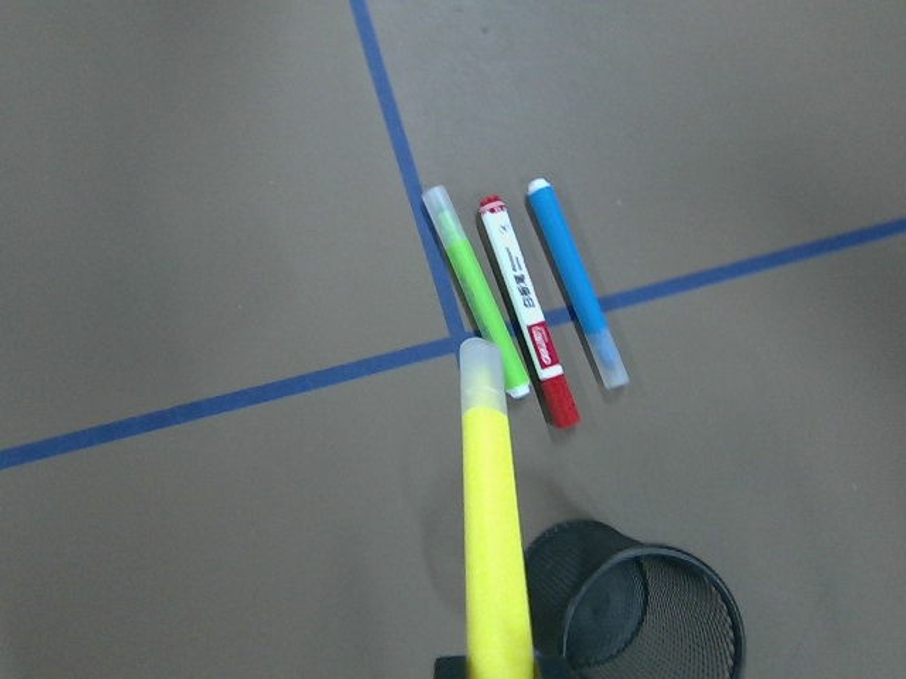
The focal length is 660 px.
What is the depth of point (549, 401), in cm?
39.3
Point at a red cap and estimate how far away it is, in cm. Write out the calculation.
Location: (564, 413)
Endpoints: (552, 377), (568, 426)
Span in pixels = sqrt((568 - 552)^2 + (426 - 377)^2) = 52 px
True span ≈ 3.0 cm
Depth = focal length * true span / span in pixels = 660 * 3.0 / 52 = 38.1 cm
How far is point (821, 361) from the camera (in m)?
0.431
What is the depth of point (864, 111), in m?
0.456
